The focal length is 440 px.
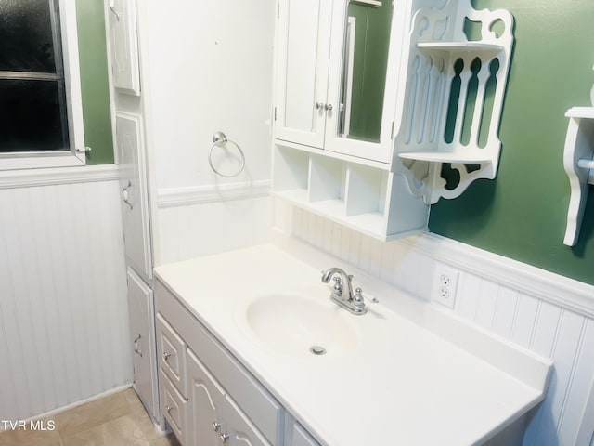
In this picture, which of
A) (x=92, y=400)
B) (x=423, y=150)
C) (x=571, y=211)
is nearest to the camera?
(x=571, y=211)

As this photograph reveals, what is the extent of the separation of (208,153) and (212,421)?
0.95 m

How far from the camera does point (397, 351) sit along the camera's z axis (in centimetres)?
121

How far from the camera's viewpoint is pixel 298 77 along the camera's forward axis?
1.42m

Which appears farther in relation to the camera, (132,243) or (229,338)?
(132,243)

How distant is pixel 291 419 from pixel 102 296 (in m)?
1.37

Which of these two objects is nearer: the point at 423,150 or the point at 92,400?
the point at 423,150

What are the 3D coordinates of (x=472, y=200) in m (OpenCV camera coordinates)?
(0.47, -0.06, 1.18)

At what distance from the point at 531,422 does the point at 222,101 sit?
1.42 m

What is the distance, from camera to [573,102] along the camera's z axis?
957 mm

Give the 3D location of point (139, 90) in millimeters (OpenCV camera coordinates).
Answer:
(-551, -463, 1533)

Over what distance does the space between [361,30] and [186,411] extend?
1420 millimetres

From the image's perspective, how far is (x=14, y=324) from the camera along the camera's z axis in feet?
6.13

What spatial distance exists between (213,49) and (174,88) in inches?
8.0

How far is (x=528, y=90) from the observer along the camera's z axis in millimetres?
1032

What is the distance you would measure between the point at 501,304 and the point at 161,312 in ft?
4.07

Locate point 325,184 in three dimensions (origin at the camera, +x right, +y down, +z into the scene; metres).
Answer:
(0.10, -0.13, 1.51)

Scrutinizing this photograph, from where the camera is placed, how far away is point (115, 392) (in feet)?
7.26

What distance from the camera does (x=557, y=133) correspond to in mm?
996

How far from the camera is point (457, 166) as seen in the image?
3.90ft

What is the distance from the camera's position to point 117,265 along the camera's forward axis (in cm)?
205

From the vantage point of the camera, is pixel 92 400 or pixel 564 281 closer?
pixel 564 281

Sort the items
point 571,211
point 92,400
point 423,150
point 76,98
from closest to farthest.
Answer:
point 571,211
point 423,150
point 76,98
point 92,400
